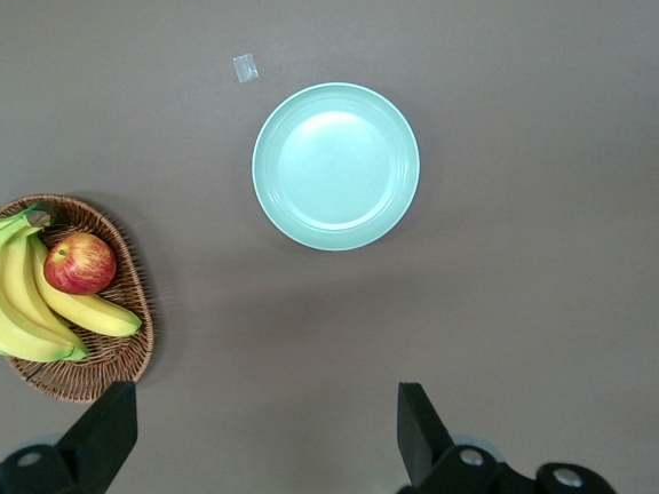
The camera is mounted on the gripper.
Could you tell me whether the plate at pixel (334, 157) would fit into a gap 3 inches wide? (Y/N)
N.
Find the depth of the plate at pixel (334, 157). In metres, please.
Close to 0.538 metres.
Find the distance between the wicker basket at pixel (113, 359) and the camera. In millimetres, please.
The camera is 563 millimetres from the wicker basket at pixel (113, 359).
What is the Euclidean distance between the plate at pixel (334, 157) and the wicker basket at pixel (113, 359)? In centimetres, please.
About 37.8 centimetres.
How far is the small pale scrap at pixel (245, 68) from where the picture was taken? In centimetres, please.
The small pale scrap at pixel (245, 68) sits about 52.5 centimetres away.
